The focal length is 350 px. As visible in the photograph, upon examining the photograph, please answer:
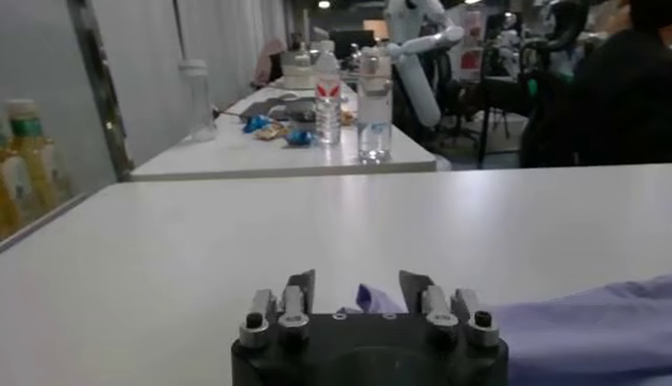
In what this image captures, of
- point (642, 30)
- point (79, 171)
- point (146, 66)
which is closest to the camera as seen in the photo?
point (79, 171)

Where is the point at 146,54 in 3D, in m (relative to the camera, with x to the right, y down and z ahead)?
(-1.207, -0.918, 2.182)

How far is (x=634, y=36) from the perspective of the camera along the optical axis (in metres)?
1.096

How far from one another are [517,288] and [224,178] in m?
0.510

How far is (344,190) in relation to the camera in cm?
53.0

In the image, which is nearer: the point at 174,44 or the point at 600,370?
the point at 600,370

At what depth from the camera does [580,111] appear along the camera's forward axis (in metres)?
1.116

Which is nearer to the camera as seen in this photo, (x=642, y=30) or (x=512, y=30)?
(x=642, y=30)

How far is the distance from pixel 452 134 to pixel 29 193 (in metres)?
4.066

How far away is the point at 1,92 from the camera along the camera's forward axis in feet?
2.046

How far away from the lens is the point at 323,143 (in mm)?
813

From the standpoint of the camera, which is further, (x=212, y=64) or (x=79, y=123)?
(x=212, y=64)

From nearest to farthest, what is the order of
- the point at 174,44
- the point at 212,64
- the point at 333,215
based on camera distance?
the point at 333,215
the point at 174,44
the point at 212,64

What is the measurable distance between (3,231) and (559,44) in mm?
1669

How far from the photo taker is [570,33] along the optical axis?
1.267 m

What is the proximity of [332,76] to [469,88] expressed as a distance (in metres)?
3.296

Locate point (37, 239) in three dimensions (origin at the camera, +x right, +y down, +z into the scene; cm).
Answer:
(-35.2, 4.8, 40.4)

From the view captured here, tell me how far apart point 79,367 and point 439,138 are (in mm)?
4194

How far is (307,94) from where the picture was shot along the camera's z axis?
188.1 centimetres

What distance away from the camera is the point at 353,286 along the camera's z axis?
31.5cm

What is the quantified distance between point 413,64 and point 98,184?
1.865 meters

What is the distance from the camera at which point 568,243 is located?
0.373 metres

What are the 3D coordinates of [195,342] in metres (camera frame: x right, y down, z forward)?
(-0.105, 0.107, 0.257)
